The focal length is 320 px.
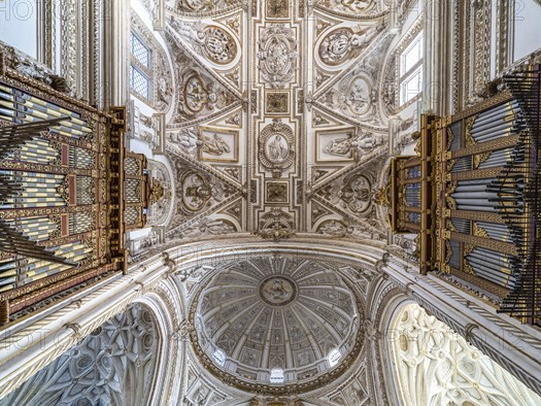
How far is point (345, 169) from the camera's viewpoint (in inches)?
752

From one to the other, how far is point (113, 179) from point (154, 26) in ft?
29.7

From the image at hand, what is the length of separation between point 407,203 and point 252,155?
10.7 m

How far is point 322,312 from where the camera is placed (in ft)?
71.5

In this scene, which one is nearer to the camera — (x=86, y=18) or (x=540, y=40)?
(x=540, y=40)

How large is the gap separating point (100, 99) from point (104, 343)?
12.5 meters

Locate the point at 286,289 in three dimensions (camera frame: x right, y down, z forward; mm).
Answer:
(1147, 5897, 22223)

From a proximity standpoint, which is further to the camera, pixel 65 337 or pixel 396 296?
pixel 396 296

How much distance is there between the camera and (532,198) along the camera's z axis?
22.7 feet

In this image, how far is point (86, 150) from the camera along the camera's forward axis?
1034 cm

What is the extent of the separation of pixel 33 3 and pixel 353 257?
15677mm

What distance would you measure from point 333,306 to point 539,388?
1530 cm

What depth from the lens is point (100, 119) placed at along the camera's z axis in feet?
36.3

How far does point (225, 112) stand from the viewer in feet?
65.8

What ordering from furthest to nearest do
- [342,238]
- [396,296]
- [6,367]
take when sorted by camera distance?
[342,238]
[396,296]
[6,367]

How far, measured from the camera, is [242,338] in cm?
2197

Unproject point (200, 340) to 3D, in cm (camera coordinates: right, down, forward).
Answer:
(-431, 849, 2014)

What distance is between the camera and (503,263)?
781cm

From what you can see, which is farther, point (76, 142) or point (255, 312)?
point (255, 312)

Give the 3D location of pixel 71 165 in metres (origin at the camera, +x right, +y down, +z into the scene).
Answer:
(-5.80, -1.10, 9.61)

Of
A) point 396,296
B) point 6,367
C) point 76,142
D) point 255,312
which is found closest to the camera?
point 6,367

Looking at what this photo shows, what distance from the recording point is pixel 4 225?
6841mm

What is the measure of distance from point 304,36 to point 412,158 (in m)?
11.5
